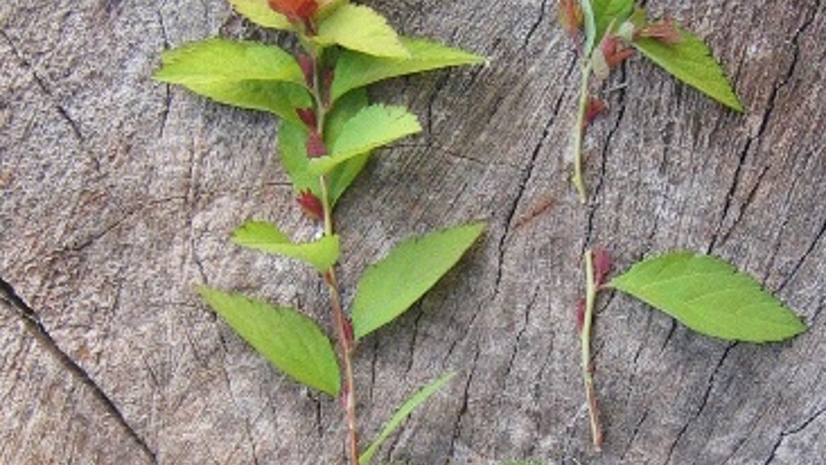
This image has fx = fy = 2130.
**I'd like the distance from the camera to the green leaf @ x=709, y=296.
A. 17.3 inches B. 34.1 inches**
A

**Let me know the depth of the spot at x=229, y=445.
A. 83.6 inches B. 30.0 inches C. 50.1 inches D. 18.0 inches**
D

**Could you estimate how far the plant cutting @ x=382, y=290 is from the camera?
A. 52.0 inches B. 17.6 inches C. 30.2 inches D. 89.4 inches**
B

**how far is it the plant cutting @ x=382, y=290 to the green leaf @ x=709, y=296
A. 2.7 inches B. 12.9 inches C. 5.9 inches D. 1.2 inches**
A

**From the camera, how far is the spot at x=213, y=281?
A. 6.8 inches B. 4.2 inches C. 18.1 inches D. 11.1 inches**
C

**Work out how far the spot at x=551, y=229 is from the camera's viewpoint.
A. 17.8 inches B. 10.9 inches**
A

**Please report the distance between the lens and the spot at x=249, y=461.
A. 29.7 inches B. 18.0 inches**
B

